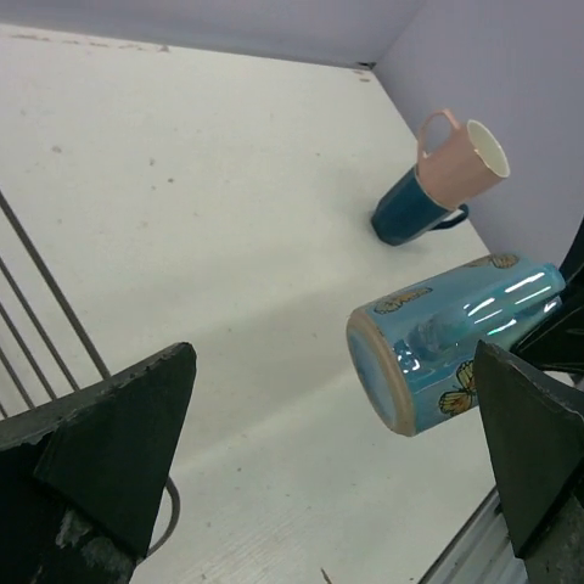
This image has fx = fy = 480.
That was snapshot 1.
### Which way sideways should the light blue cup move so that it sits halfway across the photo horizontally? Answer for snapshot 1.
Left

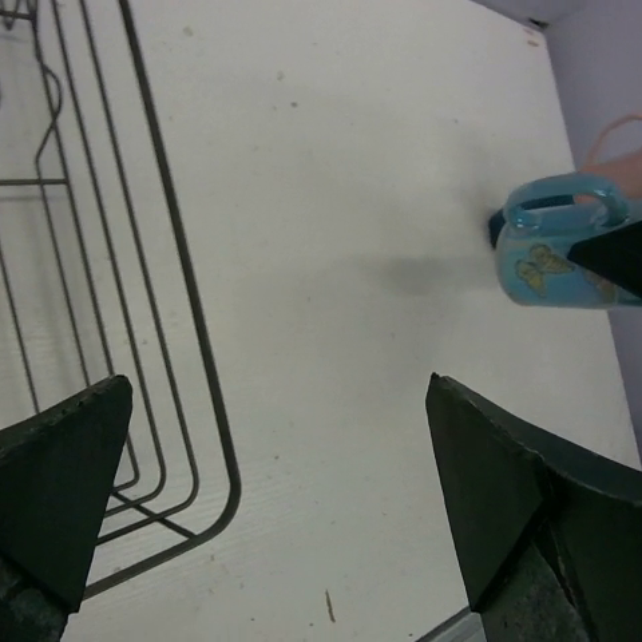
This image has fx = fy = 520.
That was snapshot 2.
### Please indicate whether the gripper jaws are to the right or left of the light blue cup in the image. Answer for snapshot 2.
Left

